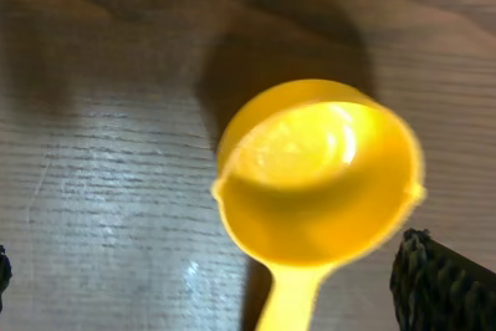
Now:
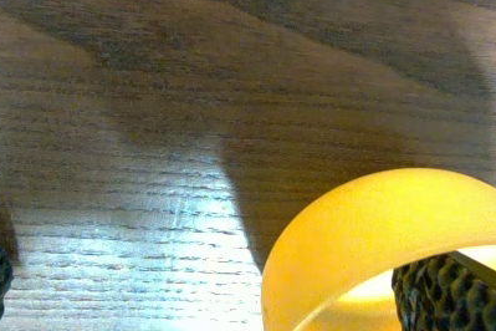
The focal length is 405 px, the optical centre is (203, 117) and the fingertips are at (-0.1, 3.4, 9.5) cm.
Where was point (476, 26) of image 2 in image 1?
out of view
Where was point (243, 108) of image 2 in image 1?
[204, 49]
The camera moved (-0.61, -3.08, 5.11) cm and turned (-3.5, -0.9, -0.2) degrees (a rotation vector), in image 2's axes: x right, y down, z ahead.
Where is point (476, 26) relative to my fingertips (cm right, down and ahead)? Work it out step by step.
Same point in image 1: out of view, so can't triangulate
Depth ≈ 8.9 cm
Right of the camera = (x - centre x) * depth / focal length = (476 - 203) * 8.9 / 405 = 6.0 cm
Down from the camera = (y - centre y) * depth / focal length = (26 - 117) * 8.9 / 405 = -2.0 cm
Offset = (right, down, depth) - fingertips = (6.0, -2.0, 8.9) - (-0.1, 3.4, 9.5) = (6.1, -5.4, -0.6) cm
Between the fingers? no
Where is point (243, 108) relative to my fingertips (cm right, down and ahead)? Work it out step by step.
Same point in image 1: (204, 49)
Lens distortion: small
Corrected for the turn = (204, 49) rotated by (3.5, 0.9, 0.2) degrees = (211, 23)
Shift in y = 23 - 108 = -85 px
Pixels from centre = 23 - 117 = -94 px
Depth = (focal length * move down - pixels from centre * move ahead) / shift = (405 * (-3.08) - (-94) * 5.11) / (-85) = (-1247.4 - (-480.34)) / (-85) = -767.06 / (-85) = 9.0 cm
Right of the camera = (x - centre x) * depth / focal length = (243 - 203) * 9.0 / 405 = 0.9 cm
Down from the camera = (y - centre y) * depth / focal length = (108 - 117) * 9.0 / 405 = -0.2 cm
Offset = (right, down, depth) - fingertips = (0.9, -0.2, 9.0) - (-0.1, 3.4, 9.5) = (1.0, -3.6, -0.5) cm
Between the fingers? no
